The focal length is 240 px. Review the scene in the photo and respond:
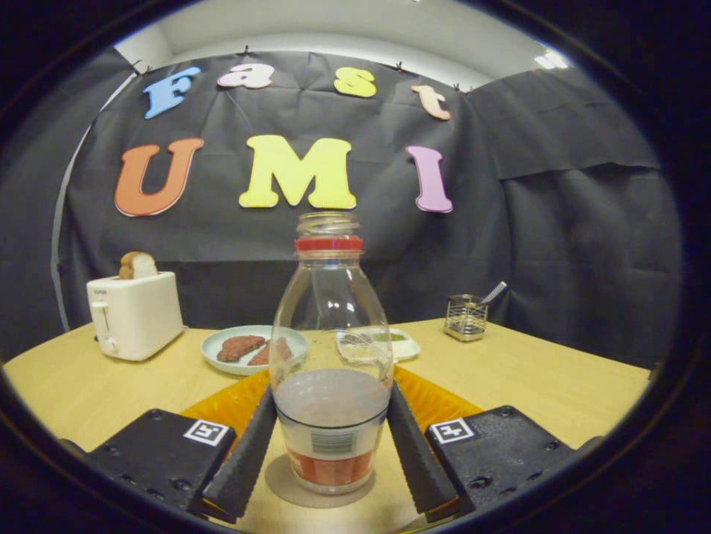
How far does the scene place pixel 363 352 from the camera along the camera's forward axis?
9.7cm

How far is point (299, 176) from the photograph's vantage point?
661mm

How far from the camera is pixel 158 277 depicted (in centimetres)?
35.4

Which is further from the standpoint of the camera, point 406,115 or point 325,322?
point 406,115

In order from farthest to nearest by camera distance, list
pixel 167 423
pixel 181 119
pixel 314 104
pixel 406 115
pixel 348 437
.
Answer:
1. pixel 406 115
2. pixel 314 104
3. pixel 181 119
4. pixel 348 437
5. pixel 167 423

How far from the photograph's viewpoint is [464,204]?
87.3cm

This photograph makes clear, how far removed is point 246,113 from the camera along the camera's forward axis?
60.6 centimetres

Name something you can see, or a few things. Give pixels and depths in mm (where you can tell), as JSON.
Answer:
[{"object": "wire holder", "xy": [465, 317]}, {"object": "white toaster", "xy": [133, 315], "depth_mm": 255}, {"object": "round grey coaster", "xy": [284, 486]}, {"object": "pale green plate", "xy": [218, 357]}, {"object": "small white dish", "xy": [402, 343], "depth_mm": 457}, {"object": "clear bottle", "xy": [329, 319]}]

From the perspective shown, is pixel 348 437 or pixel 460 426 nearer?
pixel 460 426

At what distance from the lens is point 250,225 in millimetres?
600

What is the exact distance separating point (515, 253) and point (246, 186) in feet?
3.574

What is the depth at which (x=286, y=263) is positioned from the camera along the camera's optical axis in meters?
0.620

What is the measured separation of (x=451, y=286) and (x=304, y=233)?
2.698 feet

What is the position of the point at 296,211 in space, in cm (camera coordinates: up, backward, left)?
(17.8, -64.8, 16.1)

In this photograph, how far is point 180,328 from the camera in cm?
41.6

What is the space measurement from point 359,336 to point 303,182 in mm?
668

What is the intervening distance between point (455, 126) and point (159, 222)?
1.268 m

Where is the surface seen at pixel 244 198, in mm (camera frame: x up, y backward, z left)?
(222, -598, 301)
